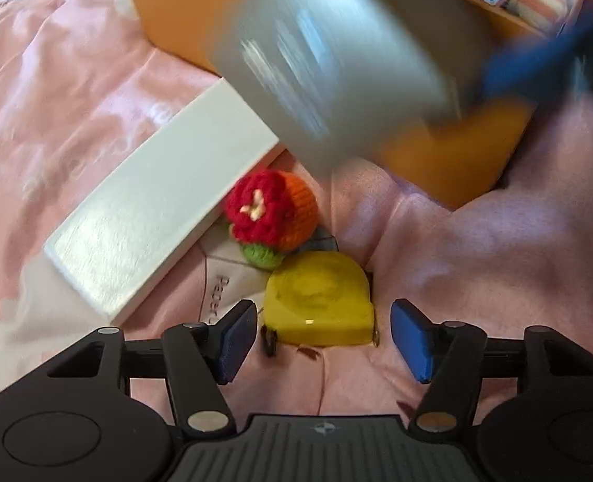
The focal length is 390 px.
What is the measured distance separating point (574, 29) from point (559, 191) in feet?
0.33

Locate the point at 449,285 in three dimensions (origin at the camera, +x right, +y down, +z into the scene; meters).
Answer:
(0.067, 0.020, 0.161)

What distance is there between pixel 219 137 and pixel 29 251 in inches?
5.37

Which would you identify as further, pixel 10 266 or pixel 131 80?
pixel 131 80

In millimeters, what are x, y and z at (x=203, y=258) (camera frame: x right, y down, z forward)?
(-48, 9, 195)

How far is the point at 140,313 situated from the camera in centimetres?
17.8

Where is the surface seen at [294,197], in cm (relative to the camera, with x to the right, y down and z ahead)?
(-0.1, -2.0, 17.8)

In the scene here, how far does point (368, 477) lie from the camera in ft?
0.16

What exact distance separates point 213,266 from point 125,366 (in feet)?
0.36

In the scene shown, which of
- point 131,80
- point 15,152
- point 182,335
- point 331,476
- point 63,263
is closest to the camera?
point 331,476

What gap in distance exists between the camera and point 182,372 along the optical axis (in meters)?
0.08

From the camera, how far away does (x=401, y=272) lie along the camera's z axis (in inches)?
7.25

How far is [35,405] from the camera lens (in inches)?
2.28

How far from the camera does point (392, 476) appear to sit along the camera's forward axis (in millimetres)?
48

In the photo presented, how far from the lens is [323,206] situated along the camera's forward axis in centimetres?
21.4

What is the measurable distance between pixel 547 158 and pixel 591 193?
2.6 centimetres

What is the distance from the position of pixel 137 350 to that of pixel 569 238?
6.27 inches

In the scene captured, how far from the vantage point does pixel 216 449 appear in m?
0.06

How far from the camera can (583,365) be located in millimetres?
65

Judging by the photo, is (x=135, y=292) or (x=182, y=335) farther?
(x=135, y=292)

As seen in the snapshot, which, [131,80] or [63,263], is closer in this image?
[63,263]

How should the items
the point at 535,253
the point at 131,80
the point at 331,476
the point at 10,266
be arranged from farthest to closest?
the point at 131,80 > the point at 10,266 > the point at 535,253 > the point at 331,476

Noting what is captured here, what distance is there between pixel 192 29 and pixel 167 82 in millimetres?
43
